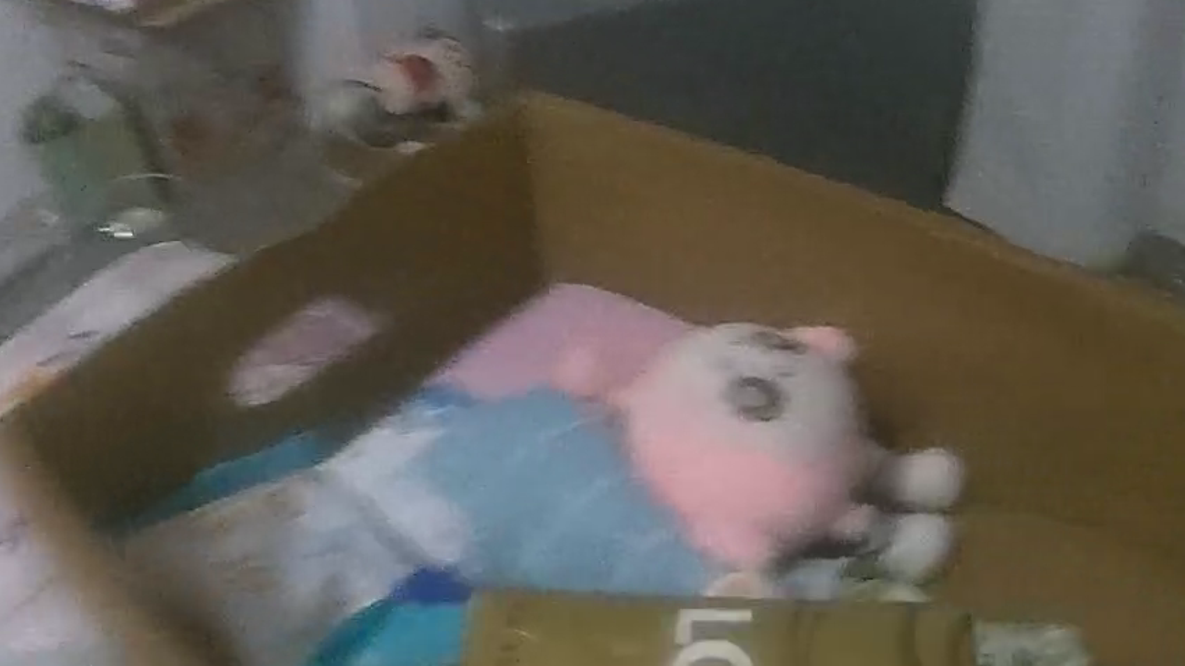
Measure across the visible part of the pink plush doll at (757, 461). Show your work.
Real size ≈ 8.2 cm
Opposite edges: (685, 526), (851, 377)
Size in pixels = √((851 - 685)² + (526 - 377)²) = 223 px
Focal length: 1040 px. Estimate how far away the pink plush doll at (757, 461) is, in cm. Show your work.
Depth = focal length × real size / size in pixels = 1040 × 8.2 / 223 = 38.2 cm
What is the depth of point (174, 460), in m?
0.390
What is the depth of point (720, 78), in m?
1.189
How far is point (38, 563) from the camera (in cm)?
41.4
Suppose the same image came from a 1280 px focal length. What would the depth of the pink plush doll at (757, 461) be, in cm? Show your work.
Depth = focal length × real size / size in pixels = 1280 × 8.2 / 223 = 47.1 cm
